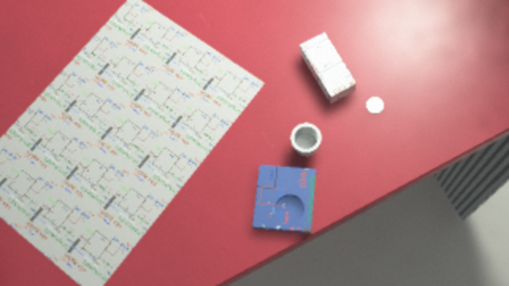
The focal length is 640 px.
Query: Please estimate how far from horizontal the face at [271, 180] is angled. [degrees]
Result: 0
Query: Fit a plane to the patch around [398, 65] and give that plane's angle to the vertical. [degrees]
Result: 90
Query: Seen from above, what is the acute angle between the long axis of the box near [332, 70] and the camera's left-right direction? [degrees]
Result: 63
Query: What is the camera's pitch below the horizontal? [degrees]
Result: 72
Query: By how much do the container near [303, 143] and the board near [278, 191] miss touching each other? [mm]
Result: 15
